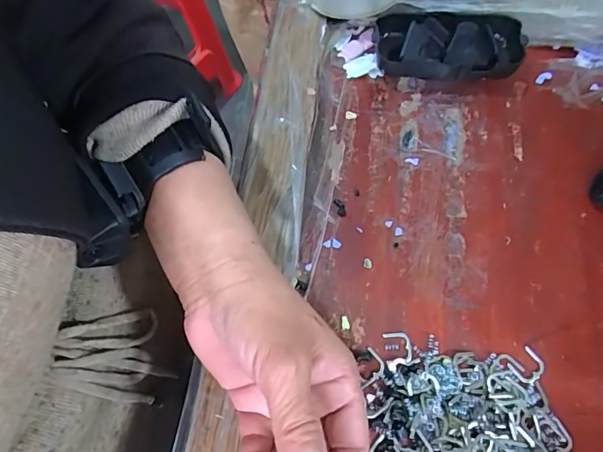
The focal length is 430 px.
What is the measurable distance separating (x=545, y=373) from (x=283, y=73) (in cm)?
26.8

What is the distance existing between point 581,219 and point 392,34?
0.653 feet

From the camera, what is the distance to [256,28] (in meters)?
0.87

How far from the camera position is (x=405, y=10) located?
0.35 m

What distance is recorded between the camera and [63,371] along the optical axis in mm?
225

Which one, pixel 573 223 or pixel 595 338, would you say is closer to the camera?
pixel 595 338

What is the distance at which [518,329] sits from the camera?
26.8cm

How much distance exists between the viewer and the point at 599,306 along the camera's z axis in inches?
10.74

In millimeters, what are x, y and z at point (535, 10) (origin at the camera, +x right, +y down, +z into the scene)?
(180, -166, 334)

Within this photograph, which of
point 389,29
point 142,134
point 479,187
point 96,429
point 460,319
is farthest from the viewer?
point 389,29

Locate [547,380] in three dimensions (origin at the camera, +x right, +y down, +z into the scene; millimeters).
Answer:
(147, 92, 255)

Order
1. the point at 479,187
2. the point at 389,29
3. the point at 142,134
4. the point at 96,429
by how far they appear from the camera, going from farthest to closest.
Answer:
the point at 389,29 > the point at 479,187 > the point at 96,429 > the point at 142,134

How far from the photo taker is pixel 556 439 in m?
0.24

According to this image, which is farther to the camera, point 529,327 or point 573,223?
point 573,223

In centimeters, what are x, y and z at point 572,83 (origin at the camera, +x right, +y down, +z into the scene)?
(21.6, -11.3, 34.4)

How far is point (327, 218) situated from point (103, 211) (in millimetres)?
145

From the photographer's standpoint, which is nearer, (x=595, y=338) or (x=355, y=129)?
(x=595, y=338)

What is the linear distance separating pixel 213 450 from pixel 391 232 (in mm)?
172

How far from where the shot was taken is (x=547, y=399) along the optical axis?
251 millimetres

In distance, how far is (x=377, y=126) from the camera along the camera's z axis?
12.85 inches

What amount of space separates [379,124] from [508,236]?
0.12 m

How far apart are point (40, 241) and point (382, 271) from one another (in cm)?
19.8

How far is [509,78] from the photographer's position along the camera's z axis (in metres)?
0.34
